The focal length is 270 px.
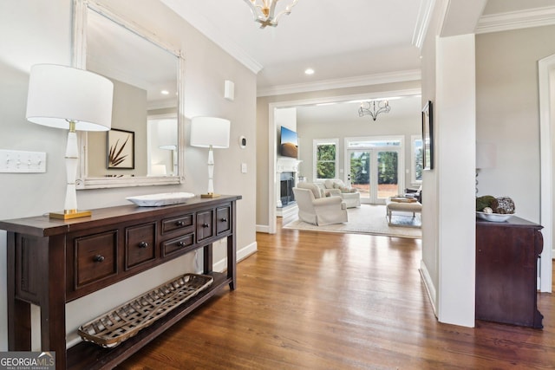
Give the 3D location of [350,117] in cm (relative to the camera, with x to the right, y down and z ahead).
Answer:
(241, -223, 886)

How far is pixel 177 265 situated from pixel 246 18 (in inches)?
97.0

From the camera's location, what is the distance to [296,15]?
2600 mm

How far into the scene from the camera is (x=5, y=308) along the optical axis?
1338 millimetres

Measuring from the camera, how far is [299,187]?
5711 millimetres

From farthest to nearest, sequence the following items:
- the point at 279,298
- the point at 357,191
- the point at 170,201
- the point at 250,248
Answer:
the point at 357,191, the point at 250,248, the point at 279,298, the point at 170,201

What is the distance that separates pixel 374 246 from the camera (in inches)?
158

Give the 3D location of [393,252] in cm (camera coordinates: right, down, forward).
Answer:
(161, 94, 373)

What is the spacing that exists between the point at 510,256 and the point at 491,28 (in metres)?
2.05

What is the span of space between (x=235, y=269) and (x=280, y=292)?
1.58 ft

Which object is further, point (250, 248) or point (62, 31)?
point (250, 248)

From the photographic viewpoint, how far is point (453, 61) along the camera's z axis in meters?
1.97

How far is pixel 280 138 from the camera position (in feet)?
23.2

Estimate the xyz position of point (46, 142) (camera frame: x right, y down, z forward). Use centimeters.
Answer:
(-127, -23, 148)

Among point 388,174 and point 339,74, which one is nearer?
point 339,74

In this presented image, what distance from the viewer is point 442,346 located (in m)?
1.73

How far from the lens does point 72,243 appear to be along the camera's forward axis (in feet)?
4.10

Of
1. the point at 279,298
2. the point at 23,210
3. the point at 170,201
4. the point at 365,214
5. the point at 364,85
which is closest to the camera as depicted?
the point at 23,210

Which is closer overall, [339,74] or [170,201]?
[170,201]

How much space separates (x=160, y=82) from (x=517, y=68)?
3.19m

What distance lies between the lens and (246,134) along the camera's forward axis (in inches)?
143

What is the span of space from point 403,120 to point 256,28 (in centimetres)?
710

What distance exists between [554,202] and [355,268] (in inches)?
95.6
